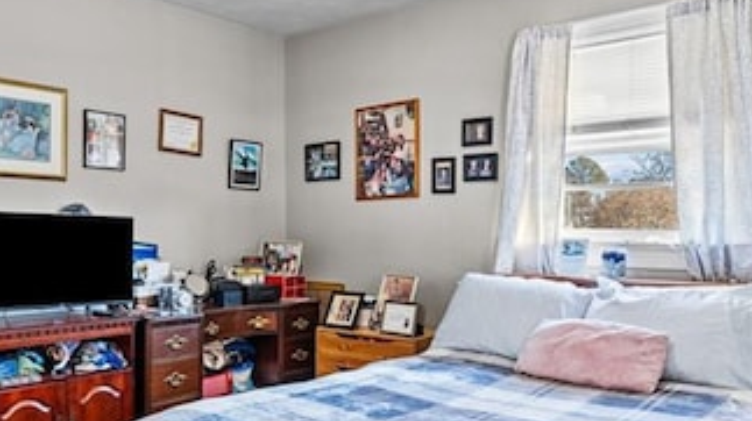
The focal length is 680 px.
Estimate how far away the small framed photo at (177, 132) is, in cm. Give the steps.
Edge pixels: (180, 110), (180, 155)
True size ~ 27.5 cm
Size in the image = 155 - 110 = 45 px
Distance = focal length * true size / size in the image = 680 * 27.5 / 45 = 415.6 cm
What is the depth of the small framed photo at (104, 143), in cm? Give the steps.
Edge pixels: (104, 110), (104, 170)
True size ~ 33.7 cm
Size in the image = 170 - 110 = 60 px
Distance = focal length * true size / size in the image = 680 * 33.7 / 60 = 381.9 cm
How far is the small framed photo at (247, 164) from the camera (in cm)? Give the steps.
Edge pixels: (244, 139), (244, 190)
True size ~ 35.0 cm
Size in the image = 190 - 139 = 51 px
Distance = focal length * true size / size in the image = 680 * 35.0 / 51 = 466.7 cm
